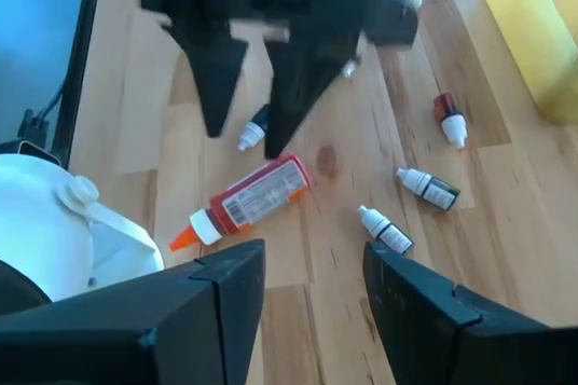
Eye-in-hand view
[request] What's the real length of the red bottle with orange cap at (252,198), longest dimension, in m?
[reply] 0.128 m
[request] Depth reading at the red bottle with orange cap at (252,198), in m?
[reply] 0.270 m
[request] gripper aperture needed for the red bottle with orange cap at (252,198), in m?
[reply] 0.037 m
